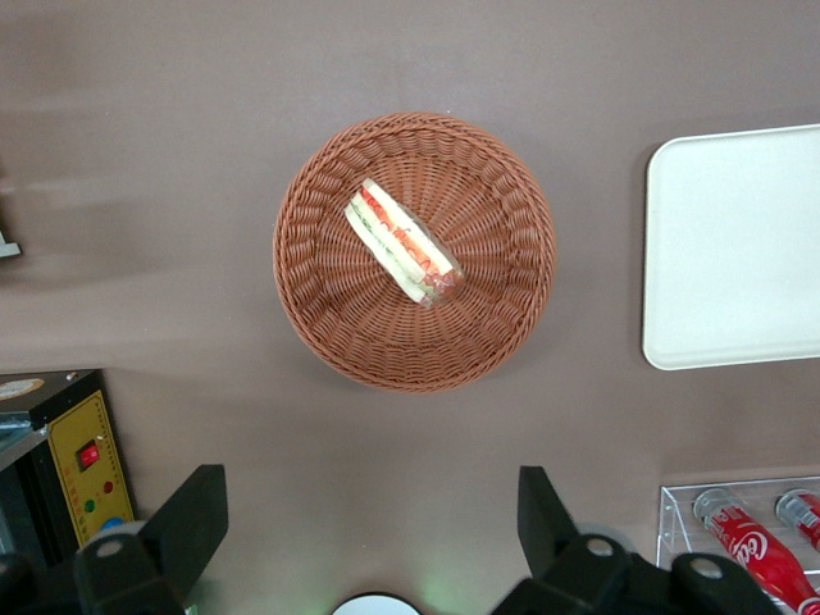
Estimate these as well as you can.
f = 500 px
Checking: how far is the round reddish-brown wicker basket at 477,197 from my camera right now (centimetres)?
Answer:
53.6 centimetres.
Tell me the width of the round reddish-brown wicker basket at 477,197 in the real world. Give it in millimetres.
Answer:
288 millimetres.
